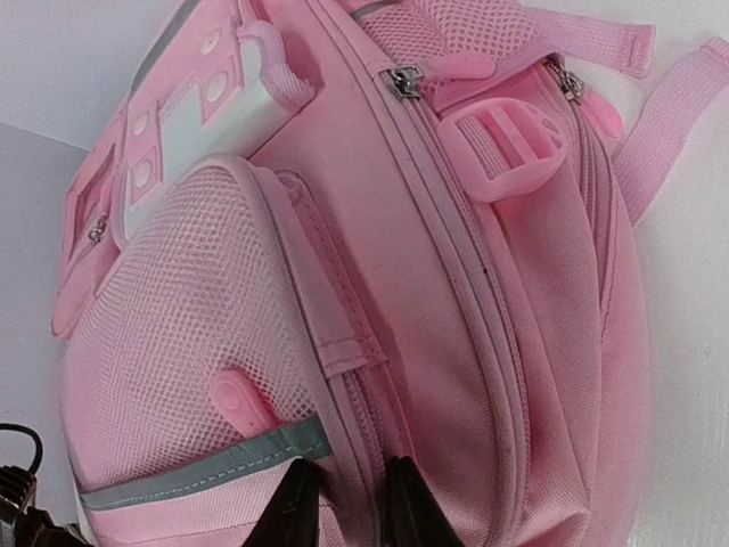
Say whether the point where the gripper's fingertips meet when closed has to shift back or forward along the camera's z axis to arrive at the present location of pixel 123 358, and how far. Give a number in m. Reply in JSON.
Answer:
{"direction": "forward", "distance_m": 0.028}

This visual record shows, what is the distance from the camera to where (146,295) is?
0.383ft

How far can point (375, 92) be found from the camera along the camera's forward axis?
0.116 meters

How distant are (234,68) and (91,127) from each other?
0.682m

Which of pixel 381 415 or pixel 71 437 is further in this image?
pixel 71 437

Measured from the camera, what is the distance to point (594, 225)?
0.445 ft

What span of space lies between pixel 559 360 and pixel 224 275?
10.2 cm

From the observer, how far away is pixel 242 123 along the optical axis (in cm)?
13.3

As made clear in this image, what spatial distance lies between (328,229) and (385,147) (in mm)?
29

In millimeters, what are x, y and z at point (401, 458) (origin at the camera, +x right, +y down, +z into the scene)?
(10, 41, 81)

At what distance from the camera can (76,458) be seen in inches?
5.78

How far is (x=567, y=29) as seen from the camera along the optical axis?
160 mm

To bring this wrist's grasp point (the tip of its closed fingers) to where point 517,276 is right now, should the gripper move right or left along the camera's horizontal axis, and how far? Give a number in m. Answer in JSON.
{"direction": "right", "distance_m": 0.044}

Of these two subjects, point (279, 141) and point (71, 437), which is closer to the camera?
point (279, 141)

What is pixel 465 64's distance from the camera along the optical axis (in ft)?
0.412

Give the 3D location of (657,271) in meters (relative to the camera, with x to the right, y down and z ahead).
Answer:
(0.124, -0.001, 0.129)

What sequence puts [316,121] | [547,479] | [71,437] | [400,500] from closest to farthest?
[400,500], [547,479], [316,121], [71,437]

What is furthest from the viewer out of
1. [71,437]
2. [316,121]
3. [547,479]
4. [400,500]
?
[71,437]

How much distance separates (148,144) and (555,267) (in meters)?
0.191

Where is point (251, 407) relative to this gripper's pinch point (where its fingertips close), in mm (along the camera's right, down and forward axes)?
(-30, -16, 4)

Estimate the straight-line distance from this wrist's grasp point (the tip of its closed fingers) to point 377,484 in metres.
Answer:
0.017

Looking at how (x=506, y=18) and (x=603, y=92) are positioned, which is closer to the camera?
(x=506, y=18)

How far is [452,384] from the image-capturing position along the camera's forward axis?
0.099 metres

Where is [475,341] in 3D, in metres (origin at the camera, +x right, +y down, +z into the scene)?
(0.031, 0.018, 0.099)

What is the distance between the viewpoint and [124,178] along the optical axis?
7.08 inches

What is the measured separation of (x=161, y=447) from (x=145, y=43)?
56.3cm

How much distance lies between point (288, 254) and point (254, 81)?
7.8cm
